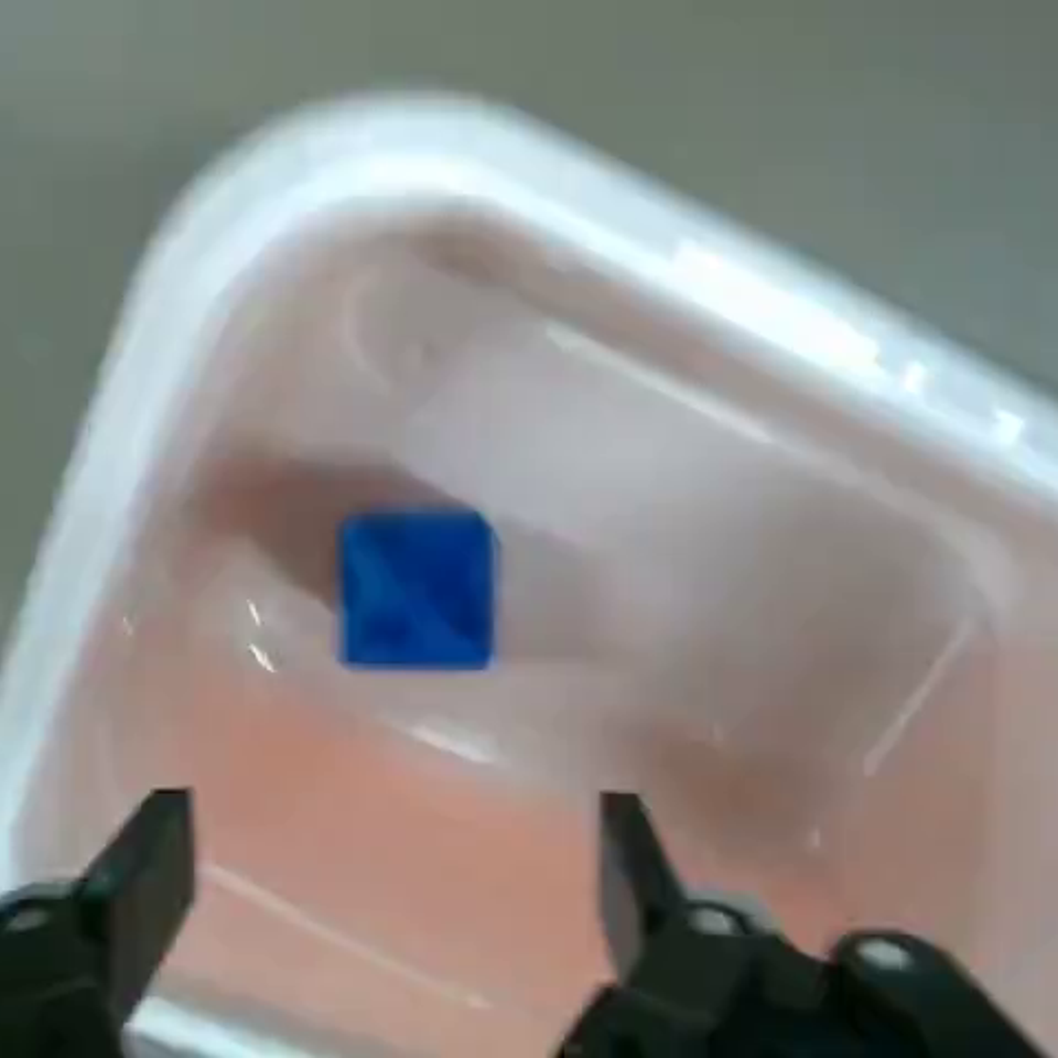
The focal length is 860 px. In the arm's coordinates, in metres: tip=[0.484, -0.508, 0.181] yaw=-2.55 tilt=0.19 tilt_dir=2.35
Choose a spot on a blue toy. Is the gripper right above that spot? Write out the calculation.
Blue toy: pixel (417, 589)
Where the gripper would land: (412, 549)
Offset right in the picture ≈ 0.001 m
Offset up in the picture ≈ -0.015 m
Picture right, in the arm's axes = (cos(yaw), sin(yaw)) = (cos(-2.55), sin(-2.55)) = (-0.830, -0.558)
Picture up, in the arm's axes = (-sin(yaw), cos(yaw)) = (0.558, -0.830)
Move = offset right × picture right + offset up × picture up = 0.001 × (-0.830, -0.558) + (-0.015) × (0.558, -0.830) = (-0.009, 0.012) m
Goal = tip + move = (0.484, -0.508) + (-0.009, 0.012) = (0.475, -0.496) m
Distance to move = √((-0.009)² + 0.012²) = 0.015 m
Lined up (within 0.02 m)? 0.015 < 0.02, so yes
